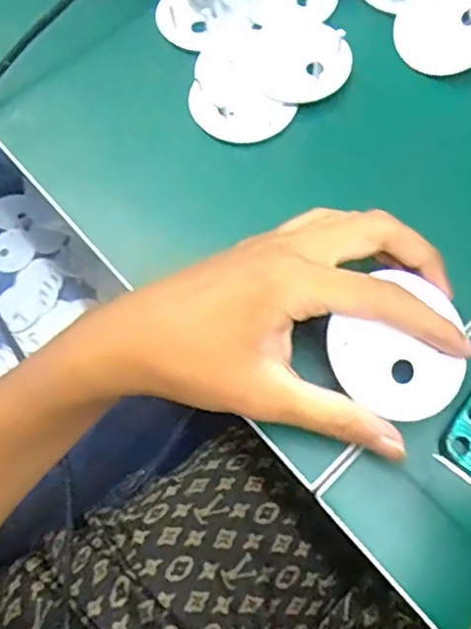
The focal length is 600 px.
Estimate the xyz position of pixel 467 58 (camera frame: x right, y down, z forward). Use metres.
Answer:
(0.134, -0.148, 0.325)

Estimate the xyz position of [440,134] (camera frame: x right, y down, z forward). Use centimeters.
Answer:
(11.8, -10.3, 33.0)

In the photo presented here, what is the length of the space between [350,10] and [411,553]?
0.307m

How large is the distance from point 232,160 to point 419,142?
0.359 feet

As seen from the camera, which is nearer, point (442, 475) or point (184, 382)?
point (184, 382)

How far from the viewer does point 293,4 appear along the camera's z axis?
0.355 metres

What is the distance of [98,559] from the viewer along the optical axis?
43.1 cm

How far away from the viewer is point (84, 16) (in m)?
0.354

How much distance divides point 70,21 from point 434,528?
1.127 ft

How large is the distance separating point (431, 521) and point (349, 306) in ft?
0.362

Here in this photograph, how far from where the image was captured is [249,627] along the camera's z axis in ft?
1.392

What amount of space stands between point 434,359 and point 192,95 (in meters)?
0.201

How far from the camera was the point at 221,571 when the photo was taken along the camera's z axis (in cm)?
42.4

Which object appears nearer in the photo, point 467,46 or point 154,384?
point 154,384

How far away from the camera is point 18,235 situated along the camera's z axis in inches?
31.31

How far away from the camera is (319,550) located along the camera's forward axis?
44.7 cm

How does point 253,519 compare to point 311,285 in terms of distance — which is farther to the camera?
point 253,519

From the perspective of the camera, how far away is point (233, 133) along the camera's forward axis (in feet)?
1.089

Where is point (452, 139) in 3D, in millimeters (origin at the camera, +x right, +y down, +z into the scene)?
(125, -100, 329)

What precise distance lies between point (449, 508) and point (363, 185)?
17.5 centimetres

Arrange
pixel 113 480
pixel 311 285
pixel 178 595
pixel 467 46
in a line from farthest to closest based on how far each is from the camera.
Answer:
pixel 113 480, pixel 178 595, pixel 467 46, pixel 311 285

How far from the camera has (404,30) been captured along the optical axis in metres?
0.339

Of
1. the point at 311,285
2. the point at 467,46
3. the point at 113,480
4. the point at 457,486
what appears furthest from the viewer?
the point at 113,480
